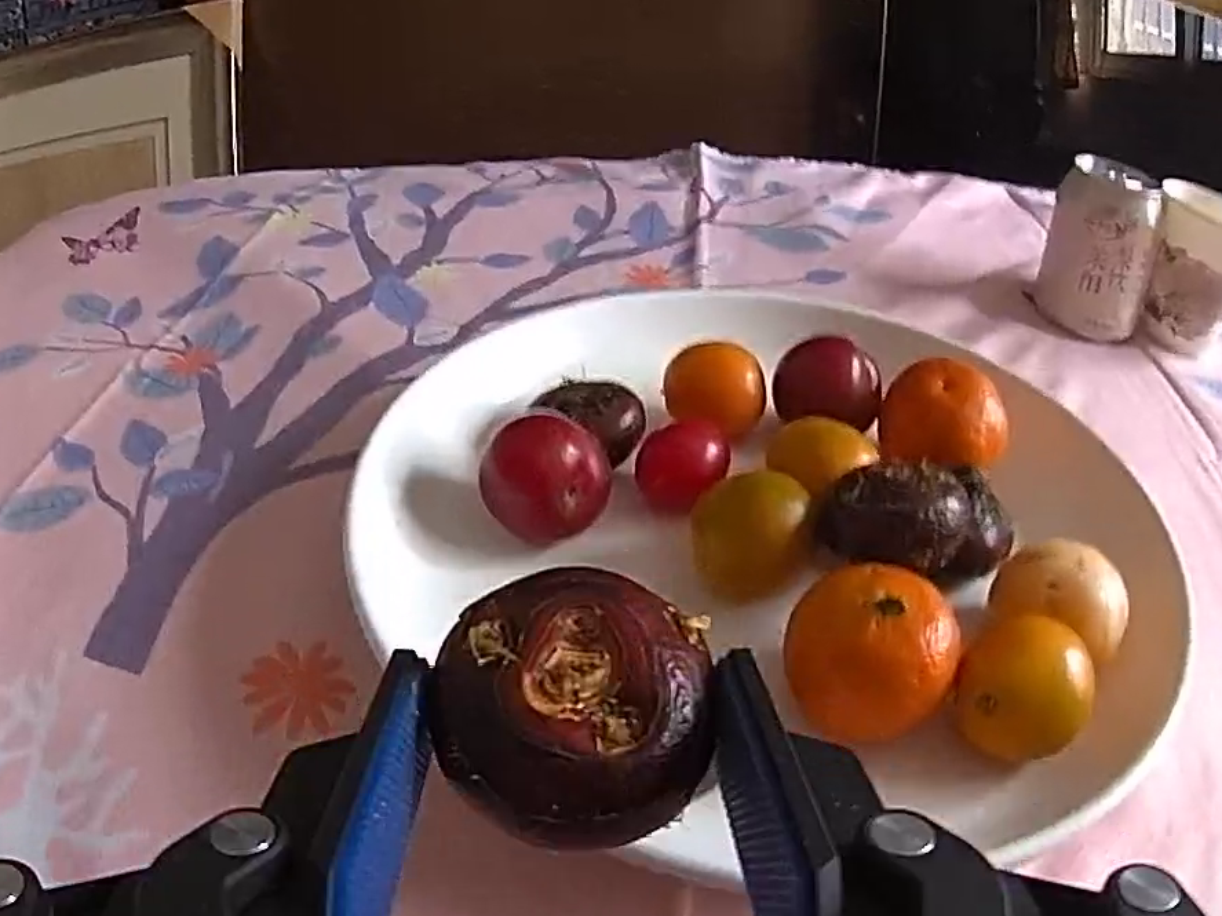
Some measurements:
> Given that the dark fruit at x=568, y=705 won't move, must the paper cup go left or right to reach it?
left
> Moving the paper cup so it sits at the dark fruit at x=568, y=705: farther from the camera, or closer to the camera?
closer
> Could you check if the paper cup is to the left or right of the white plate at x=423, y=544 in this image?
right
